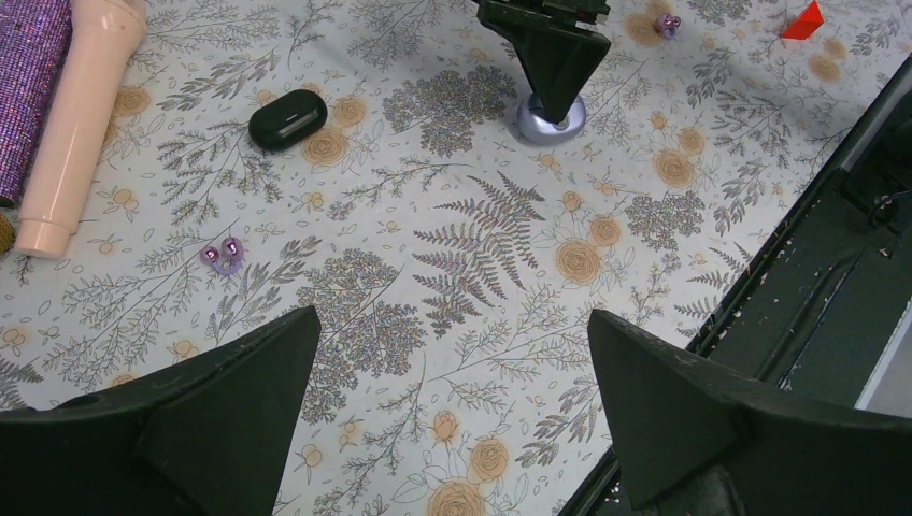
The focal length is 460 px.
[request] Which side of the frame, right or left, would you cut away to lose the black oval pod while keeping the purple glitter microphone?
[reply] right
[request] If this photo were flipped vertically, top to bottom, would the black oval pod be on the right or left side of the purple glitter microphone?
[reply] right
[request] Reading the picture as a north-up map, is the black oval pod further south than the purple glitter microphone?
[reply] yes
